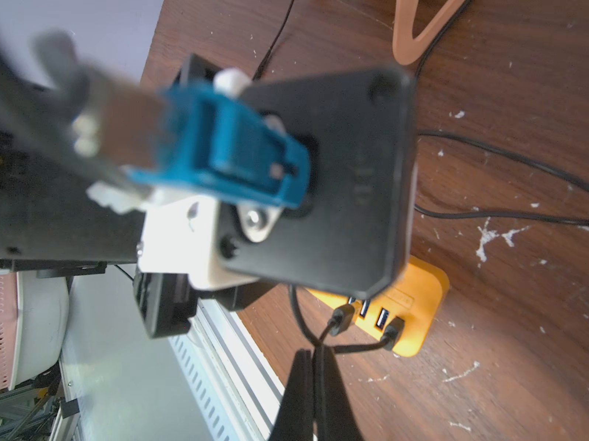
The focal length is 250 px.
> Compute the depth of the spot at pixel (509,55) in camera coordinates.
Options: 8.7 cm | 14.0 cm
14.0 cm
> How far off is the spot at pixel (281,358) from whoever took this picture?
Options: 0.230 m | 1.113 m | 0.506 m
0.230 m
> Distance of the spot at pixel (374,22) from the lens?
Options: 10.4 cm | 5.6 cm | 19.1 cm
19.1 cm
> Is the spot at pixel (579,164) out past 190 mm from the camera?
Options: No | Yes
No
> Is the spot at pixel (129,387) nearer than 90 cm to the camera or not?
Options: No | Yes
Yes
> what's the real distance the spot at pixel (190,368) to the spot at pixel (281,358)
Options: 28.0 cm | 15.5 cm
15.5 cm
